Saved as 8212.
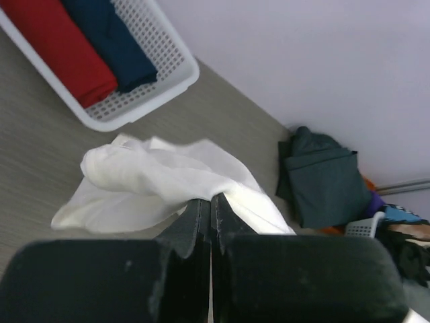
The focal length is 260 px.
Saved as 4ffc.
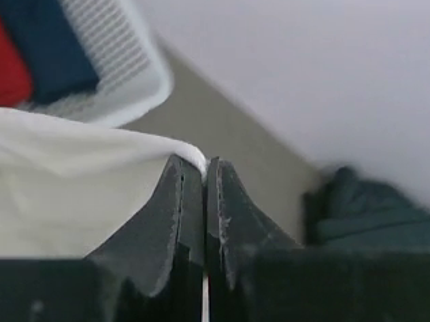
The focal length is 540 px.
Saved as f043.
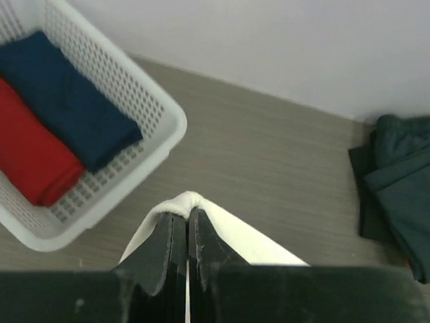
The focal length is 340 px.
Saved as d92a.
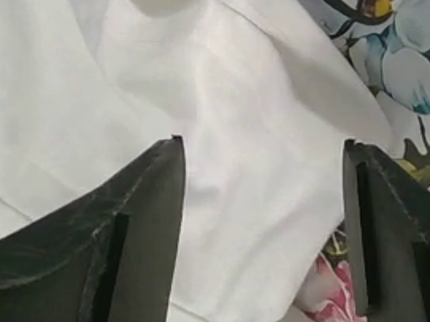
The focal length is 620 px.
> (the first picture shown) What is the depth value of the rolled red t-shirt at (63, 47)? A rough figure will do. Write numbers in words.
Forty-two centimetres.
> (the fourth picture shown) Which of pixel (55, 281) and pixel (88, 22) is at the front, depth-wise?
Pixel (55, 281).
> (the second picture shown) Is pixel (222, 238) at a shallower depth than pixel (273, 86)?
Yes.
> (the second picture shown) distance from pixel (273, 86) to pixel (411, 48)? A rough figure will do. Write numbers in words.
Twenty-one centimetres.
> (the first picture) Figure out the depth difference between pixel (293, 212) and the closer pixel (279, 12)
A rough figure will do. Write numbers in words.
Twenty-one centimetres.
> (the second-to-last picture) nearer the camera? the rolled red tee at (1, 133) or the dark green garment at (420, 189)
The rolled red tee.
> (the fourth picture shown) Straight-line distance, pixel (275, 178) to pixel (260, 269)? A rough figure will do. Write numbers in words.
Three centimetres.
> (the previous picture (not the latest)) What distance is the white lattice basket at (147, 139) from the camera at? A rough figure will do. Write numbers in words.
Fifty-four centimetres.
